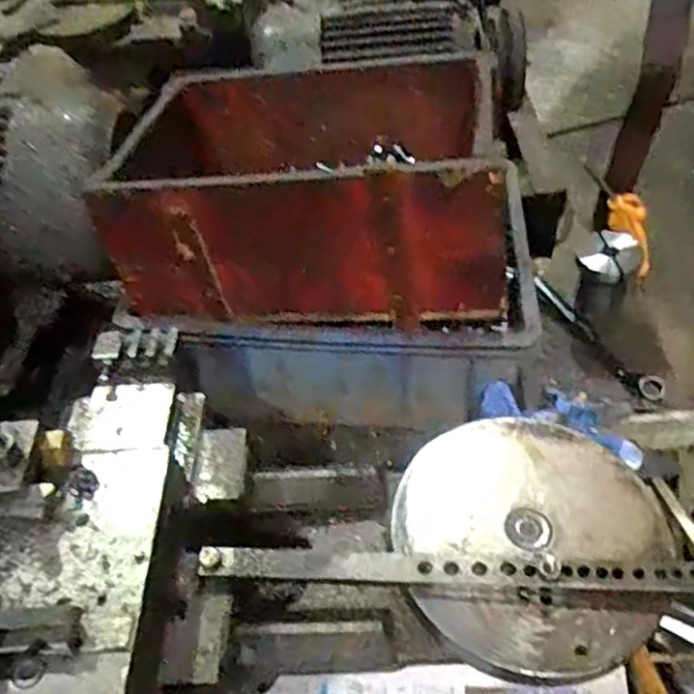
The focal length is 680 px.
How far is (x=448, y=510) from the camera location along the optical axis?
1.654ft

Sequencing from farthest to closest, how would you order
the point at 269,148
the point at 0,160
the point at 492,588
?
the point at 269,148 → the point at 0,160 → the point at 492,588

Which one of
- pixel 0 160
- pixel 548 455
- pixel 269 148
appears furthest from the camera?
pixel 269 148

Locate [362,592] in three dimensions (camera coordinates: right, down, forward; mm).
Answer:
(12, 181, 503)

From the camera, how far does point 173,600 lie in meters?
0.468

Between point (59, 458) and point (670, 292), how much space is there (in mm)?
2519

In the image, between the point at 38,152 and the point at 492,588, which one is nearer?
the point at 492,588

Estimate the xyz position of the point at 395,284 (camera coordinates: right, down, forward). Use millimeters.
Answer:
(43, -55, 597)

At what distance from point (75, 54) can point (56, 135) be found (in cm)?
77.9

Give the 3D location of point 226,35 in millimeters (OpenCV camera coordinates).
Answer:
(-194, -502, 1099)

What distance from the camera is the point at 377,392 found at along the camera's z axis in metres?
0.696

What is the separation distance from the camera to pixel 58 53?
1.265 meters

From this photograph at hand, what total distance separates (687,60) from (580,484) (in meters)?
2.292

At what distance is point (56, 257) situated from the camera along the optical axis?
710 mm

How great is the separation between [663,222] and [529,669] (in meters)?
2.414

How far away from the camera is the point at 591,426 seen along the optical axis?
0.662 m

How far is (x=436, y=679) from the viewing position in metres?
0.516

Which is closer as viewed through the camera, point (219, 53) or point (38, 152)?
point (38, 152)

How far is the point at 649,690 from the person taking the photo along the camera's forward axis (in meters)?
0.502

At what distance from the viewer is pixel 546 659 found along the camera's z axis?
0.427 metres

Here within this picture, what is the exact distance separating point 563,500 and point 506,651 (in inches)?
4.94

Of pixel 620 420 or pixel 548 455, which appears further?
pixel 620 420

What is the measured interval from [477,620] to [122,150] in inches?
20.09
